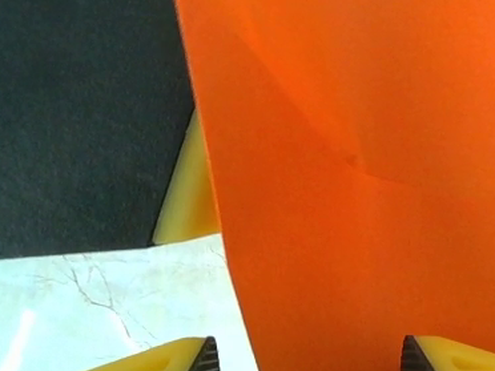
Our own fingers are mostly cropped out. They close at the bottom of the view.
Looking at the image, does the orange sheet near 403,12 sit to the right of the end effector?
a. Yes
b. No
a.
Seen from my wrist camera, is the orange sheet near 403,12 above or below my line, and how far?
a. 2.1 inches down
b. 2.1 inches up
b.
Robot, how far forward along the tool axis is the orange sheet near 403,12 from your fingertips?
a. 1.6 inches
b. 1.0 inches
a.
